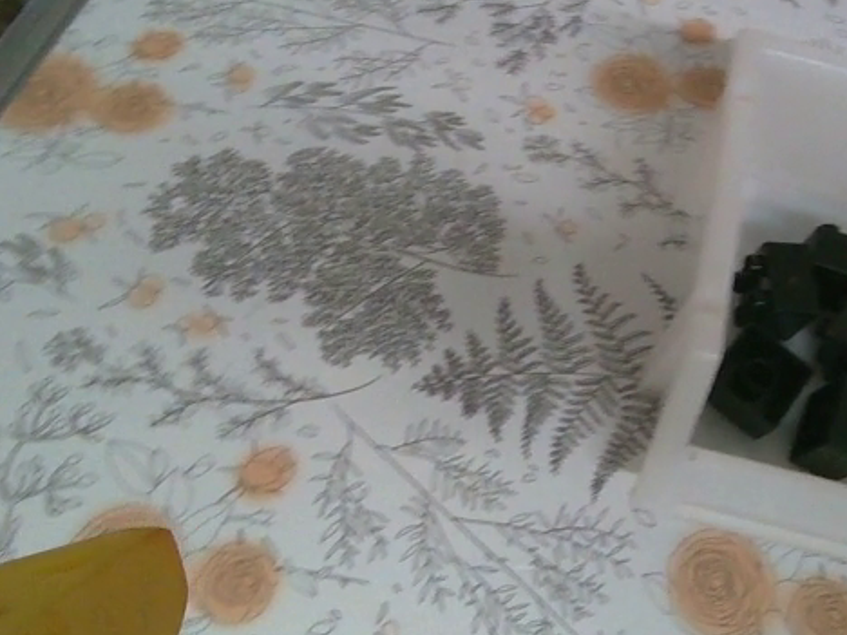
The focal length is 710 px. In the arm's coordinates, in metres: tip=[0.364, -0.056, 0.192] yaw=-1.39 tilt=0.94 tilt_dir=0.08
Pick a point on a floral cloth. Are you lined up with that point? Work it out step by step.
Floral cloth: pixel (315, 252)
Where the gripper would land if lowered vertically: (471, 623)
Error right in the picture: about -0.071 m
Error up in the picture: about 0.147 m
Picture right, in the arm's axes = (cos(yaw), sin(yaw)) = (cos(-1.39), sin(-1.39)) = (0.180, -0.984)
Picture up, in the arm's axes = (-sin(yaw), cos(yaw)) = (0.984, 0.180)
Move = error right * picture right + error up * picture up = -0.071 * (0.180, -0.984) + 0.147 * (0.984, 0.180) = (0.132, 0.096) m
Target = tip + move = (0.364, -0.056) + (0.132, 0.096) = (0.496, 0.040) m
Distance to move = sqrt(0.132^2 + 0.096^2) = 0.163 m
Lined up (within 0.02 m)? 0.163 >= 0.02, so no
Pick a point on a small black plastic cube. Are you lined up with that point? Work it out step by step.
Small black plastic cube: pixel (761, 379)
Where the gripper would land if lowered vertically: (471, 623)
Error right in the picture: about 0.110 m
Error up in the picture: about 0.085 m
Picture right, in the arm's axes = (cos(yaw), sin(yaw)) = (cos(-1.39), sin(-1.39)) = (0.180, -0.984)
Picture up, in the arm's axes = (-sin(yaw), cos(yaw)) = (0.984, 0.180)
Move = error right * picture right + error up * picture up = 0.110 * (0.180, -0.984) + 0.085 * (0.984, 0.180) = (0.103, -0.093) m
Target = tip + move = (0.364, -0.056) + (0.103, -0.093) = (0.467, -0.149) m
Distance to move = sqrt(0.103^2 + (-0.093)^2) = 0.139 m
Lined up (within 0.02 m)? 0.139 >= 0.02, so no
